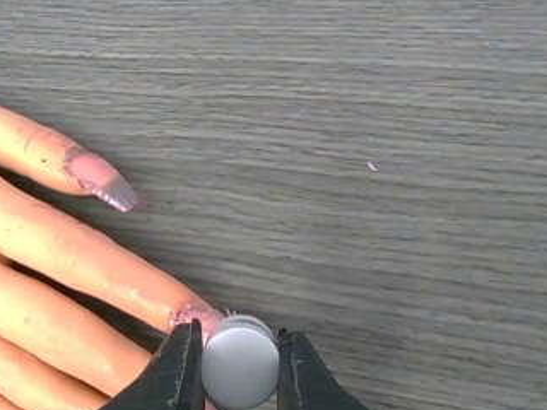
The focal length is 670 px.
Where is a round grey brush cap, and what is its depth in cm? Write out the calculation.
Position in the image: (240, 354)
Endpoints: (240, 316), (240, 409)
Size in pixels = 409 − 316 = 93 px
Physical size ≈ 1.8 cm
Depth = focal length × physical size ÷ size in pixels = 670 × 1.8 ÷ 93 = 13.0 cm
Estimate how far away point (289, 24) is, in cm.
19.6
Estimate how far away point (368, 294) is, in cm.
17.6
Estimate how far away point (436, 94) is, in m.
0.180
